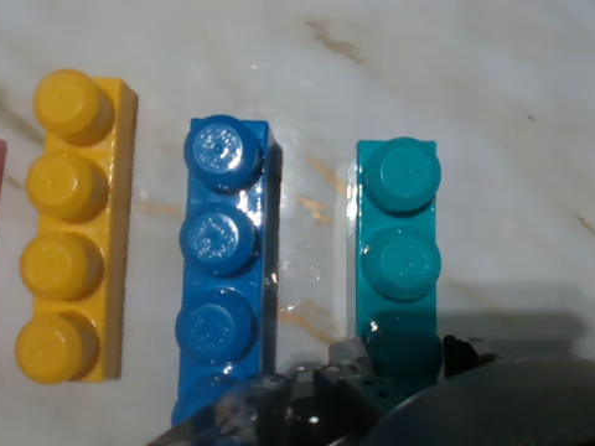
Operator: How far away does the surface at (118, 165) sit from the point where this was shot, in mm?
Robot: 243 millimetres, roughly.
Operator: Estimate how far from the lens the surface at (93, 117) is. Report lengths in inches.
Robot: Depth: 8.9 inches.
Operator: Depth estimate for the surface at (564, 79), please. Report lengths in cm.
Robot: Close to 25.5 centimetres.
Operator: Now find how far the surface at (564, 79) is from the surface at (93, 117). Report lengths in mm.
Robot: Straight line: 206 millimetres.
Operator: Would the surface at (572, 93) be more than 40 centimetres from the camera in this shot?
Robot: No
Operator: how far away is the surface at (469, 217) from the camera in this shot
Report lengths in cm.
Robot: Estimated at 25.3 centimetres.
